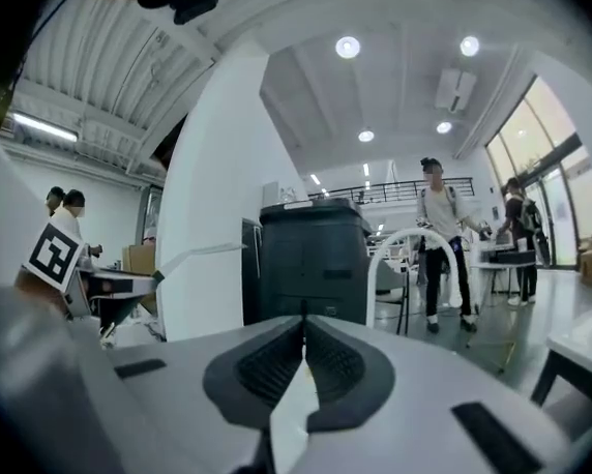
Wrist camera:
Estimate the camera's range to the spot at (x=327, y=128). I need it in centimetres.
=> About 448.2 cm.
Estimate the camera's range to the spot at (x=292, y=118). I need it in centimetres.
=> About 427.8 cm.
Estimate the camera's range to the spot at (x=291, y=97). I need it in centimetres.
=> About 358.1 cm.
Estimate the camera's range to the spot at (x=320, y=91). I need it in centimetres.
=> About 329.6 cm.
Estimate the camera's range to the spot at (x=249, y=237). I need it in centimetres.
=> About 104.9 cm.
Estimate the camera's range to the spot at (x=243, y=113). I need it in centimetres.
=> About 62.8 cm.
